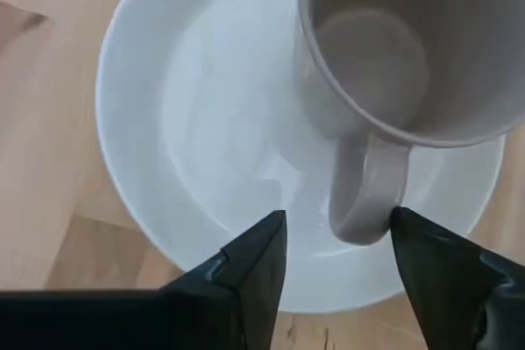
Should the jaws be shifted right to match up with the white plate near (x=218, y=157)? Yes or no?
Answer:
No.
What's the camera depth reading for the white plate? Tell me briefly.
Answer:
It's roughly 0.187 m from the lens.
